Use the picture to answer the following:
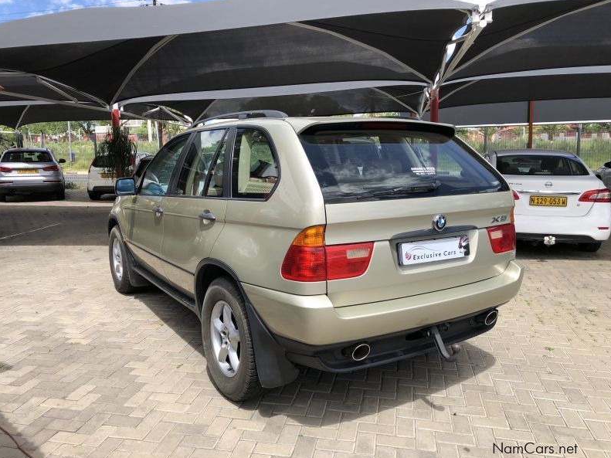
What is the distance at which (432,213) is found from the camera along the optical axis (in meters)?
2.78

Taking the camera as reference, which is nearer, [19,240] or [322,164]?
[322,164]

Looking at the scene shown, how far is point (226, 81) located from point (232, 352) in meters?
10.3

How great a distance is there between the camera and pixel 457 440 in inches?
107

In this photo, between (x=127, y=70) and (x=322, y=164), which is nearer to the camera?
(x=322, y=164)

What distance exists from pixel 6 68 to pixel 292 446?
964 cm

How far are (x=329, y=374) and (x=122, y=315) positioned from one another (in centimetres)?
235

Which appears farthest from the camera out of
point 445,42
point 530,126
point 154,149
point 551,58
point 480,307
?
point 154,149

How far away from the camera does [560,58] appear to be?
1012 cm

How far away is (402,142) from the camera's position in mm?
3149

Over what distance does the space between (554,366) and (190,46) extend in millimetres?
8380

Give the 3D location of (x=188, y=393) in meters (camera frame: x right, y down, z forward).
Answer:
(-0.77, 1.09, 3.30)

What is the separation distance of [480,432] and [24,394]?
2911mm

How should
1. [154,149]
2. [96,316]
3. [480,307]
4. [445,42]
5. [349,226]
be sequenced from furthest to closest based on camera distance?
[154,149] > [445,42] > [96,316] > [480,307] > [349,226]

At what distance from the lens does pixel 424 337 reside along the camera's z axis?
9.62ft

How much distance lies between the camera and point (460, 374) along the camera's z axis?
3.52 meters

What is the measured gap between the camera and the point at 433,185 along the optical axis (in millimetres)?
2905

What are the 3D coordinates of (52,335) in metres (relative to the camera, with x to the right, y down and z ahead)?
(-2.22, 0.94, 4.36)

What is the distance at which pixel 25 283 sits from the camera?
6.15 m

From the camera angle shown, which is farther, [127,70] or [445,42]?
[127,70]

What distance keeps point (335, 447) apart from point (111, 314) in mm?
3049

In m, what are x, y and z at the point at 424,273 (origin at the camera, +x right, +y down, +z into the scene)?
(0.67, 0.25, 2.79)

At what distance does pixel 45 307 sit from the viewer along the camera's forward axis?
203 inches
